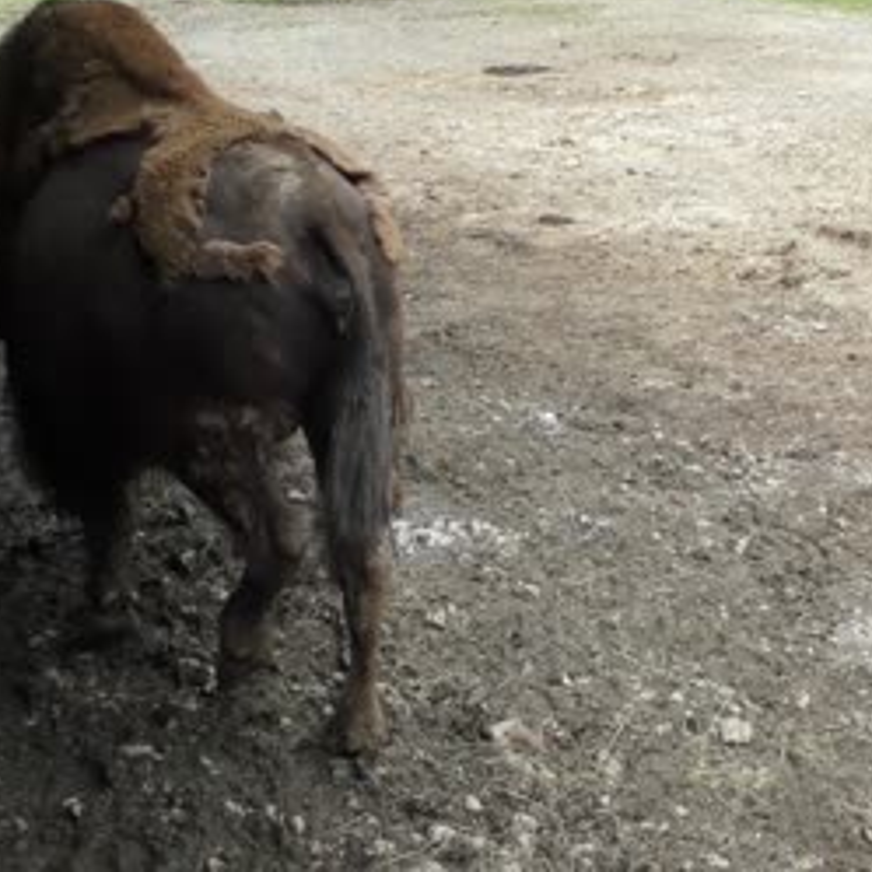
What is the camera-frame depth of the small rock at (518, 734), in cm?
443.4
